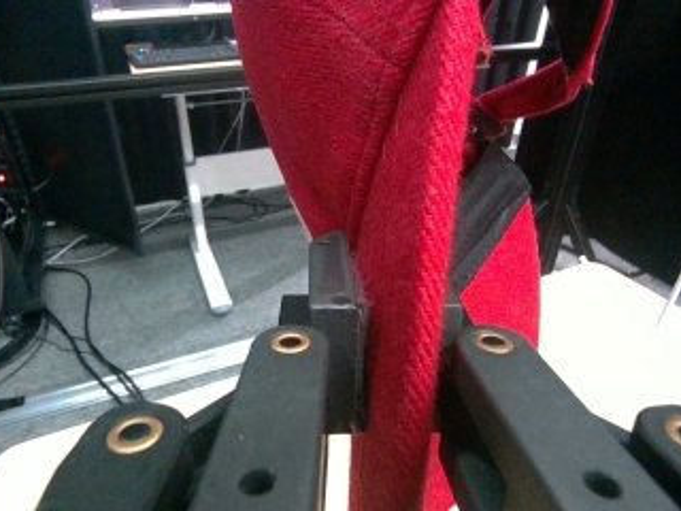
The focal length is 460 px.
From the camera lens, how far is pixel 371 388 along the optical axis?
8.8 cm

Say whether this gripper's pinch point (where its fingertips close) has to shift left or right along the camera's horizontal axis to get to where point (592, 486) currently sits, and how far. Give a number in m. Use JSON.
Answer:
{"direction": "right", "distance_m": 0.023}

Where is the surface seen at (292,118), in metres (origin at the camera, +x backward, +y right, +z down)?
(-0.122, -0.013, -0.036)

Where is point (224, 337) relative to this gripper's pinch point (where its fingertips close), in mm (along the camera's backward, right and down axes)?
(-1284, -360, 243)

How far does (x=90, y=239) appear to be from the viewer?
1.847m

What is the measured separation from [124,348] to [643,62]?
165.2 centimetres

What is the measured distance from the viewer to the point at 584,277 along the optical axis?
0.678m

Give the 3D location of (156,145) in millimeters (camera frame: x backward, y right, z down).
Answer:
(-1918, -779, -463)

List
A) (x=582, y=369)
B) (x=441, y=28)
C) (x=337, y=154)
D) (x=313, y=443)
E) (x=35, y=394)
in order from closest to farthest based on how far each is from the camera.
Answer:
(x=313, y=443)
(x=441, y=28)
(x=337, y=154)
(x=582, y=369)
(x=35, y=394)

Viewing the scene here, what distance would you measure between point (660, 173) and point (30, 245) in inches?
76.82

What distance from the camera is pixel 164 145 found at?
1937mm

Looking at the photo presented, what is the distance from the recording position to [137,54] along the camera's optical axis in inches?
48.32

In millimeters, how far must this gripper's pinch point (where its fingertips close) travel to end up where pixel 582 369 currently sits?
505

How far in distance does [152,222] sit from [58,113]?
59.6 centimetres

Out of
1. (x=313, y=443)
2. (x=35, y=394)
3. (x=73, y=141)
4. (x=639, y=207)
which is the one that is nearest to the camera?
(x=313, y=443)

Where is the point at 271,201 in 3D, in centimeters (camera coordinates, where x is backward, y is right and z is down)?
(-217.4, -32.9, -25.6)

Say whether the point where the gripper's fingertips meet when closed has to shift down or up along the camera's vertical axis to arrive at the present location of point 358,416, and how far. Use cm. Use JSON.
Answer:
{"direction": "down", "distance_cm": 2.3}

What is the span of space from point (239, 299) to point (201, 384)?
14.85 inches

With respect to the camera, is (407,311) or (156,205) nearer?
(407,311)

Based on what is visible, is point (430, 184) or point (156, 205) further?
point (156, 205)

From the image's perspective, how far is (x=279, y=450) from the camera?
5.3 centimetres

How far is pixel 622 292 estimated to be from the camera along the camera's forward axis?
65.1 cm

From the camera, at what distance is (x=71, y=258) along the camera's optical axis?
172.9 cm

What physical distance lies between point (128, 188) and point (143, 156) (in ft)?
1.838

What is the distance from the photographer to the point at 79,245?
180.5cm

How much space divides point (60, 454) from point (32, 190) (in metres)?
1.510
